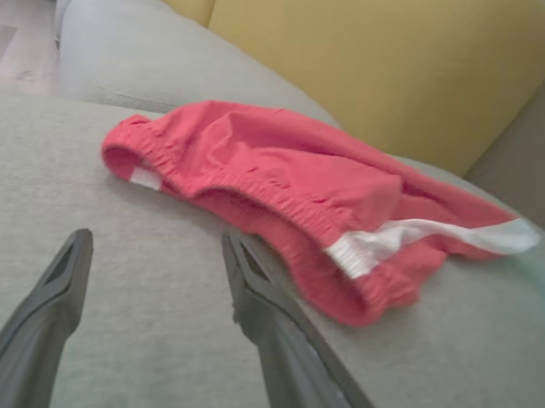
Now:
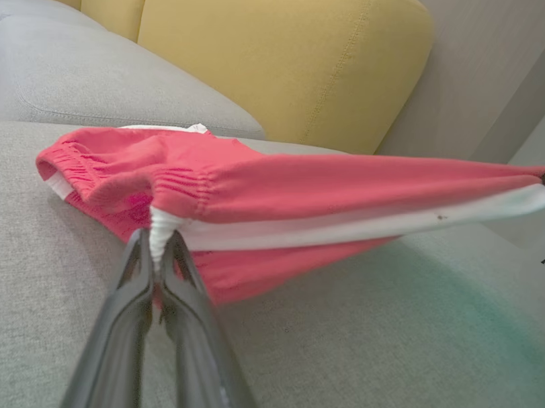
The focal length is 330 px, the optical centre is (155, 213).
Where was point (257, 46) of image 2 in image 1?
[345, 40]
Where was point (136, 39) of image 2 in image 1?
[207, 25]
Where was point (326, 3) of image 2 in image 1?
out of view
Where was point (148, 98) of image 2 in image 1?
[221, 88]
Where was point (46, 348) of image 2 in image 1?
[126, 382]
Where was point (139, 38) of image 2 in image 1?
[210, 23]
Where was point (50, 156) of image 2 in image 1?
[136, 147]
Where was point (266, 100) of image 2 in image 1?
[349, 101]
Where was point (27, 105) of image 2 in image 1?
[98, 86]
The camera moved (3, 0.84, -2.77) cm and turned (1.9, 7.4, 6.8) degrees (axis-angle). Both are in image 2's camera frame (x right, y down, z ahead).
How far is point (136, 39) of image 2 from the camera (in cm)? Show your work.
Match in image 1: (207, 25)
Lens distortion: small
Without the rotation = (207, 25) rotated by (-1.9, -7.4, -6.8) degrees = (142, 38)
Parallax in x = 142 - 136 = 6 px, too small to triangulate
Estimated depth ≈ 156.2 cm
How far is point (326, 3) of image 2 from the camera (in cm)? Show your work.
Match in image 1: out of view, so can't triangulate
Estimated depth ≈ 68.2 cm
